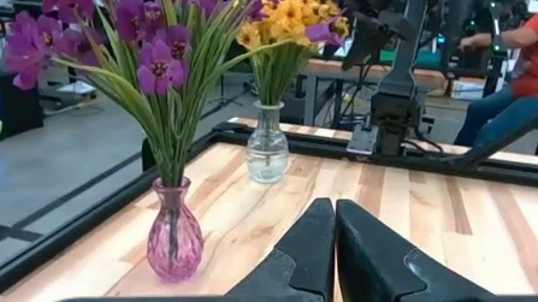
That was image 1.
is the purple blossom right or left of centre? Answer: left
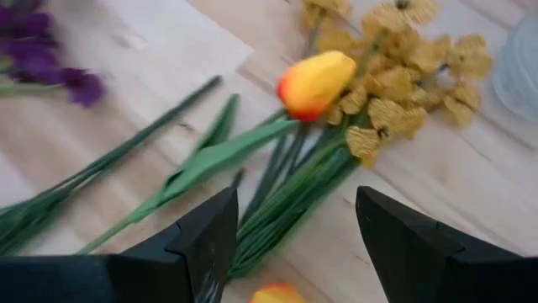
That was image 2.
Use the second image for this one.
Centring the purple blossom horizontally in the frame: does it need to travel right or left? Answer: right
